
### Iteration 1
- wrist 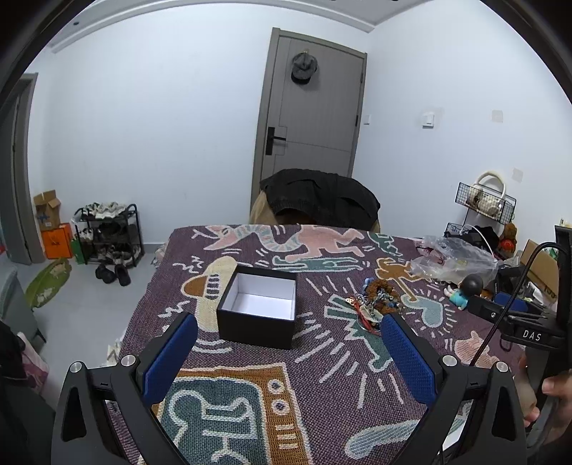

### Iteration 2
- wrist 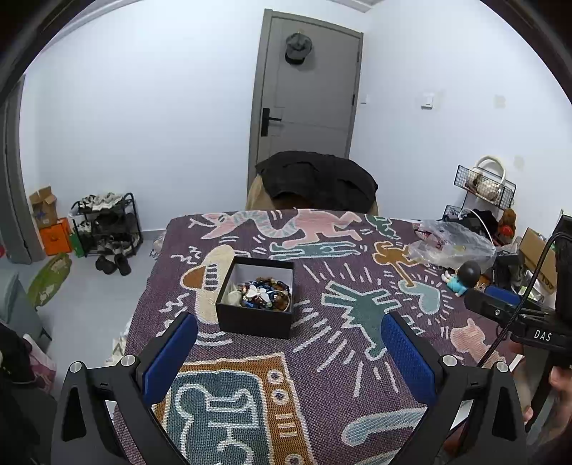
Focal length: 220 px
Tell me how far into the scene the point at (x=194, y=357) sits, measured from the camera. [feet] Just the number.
0.8

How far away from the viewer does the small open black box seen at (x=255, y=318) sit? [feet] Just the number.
0.9

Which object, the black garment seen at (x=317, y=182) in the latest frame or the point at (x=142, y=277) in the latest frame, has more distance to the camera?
point at (x=142, y=277) in the latest frame

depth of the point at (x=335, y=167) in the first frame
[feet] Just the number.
6.0

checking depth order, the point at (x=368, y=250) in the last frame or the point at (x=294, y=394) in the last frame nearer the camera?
point at (x=294, y=394) in the last frame

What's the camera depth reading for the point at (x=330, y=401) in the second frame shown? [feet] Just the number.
0.7

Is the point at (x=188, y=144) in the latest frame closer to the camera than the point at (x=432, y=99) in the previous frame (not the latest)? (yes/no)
No.

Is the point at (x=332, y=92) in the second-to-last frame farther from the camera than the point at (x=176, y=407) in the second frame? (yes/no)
Yes.

